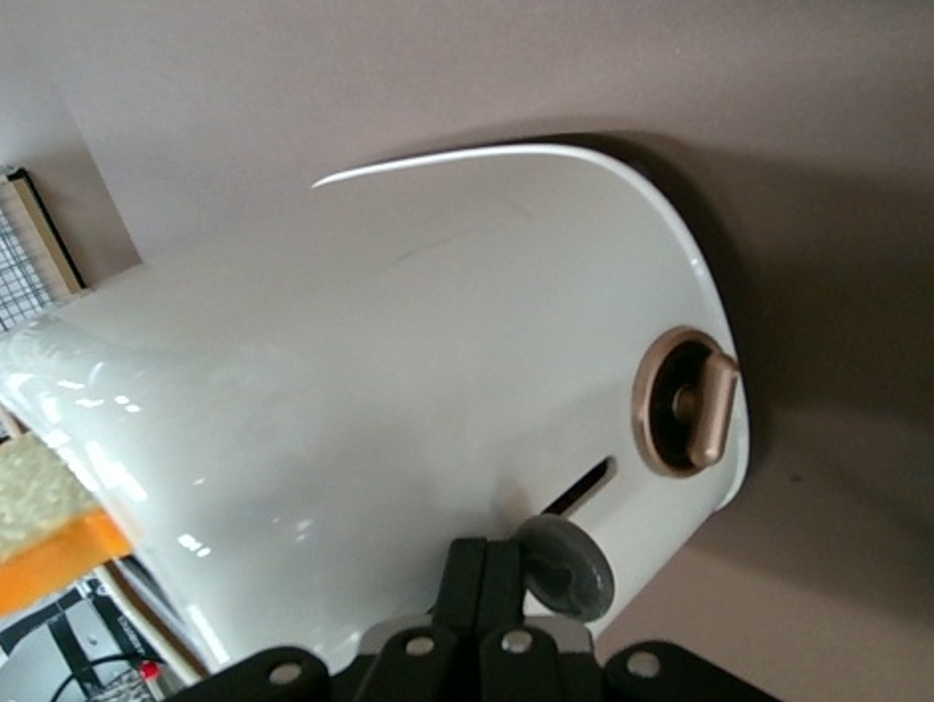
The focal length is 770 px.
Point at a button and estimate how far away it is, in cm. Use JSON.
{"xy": [571, 567], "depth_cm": 15.2}
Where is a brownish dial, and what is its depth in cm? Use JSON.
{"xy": [684, 402], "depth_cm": 20.0}
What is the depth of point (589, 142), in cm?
24.4
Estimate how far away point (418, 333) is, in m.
0.167
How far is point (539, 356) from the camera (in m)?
0.177
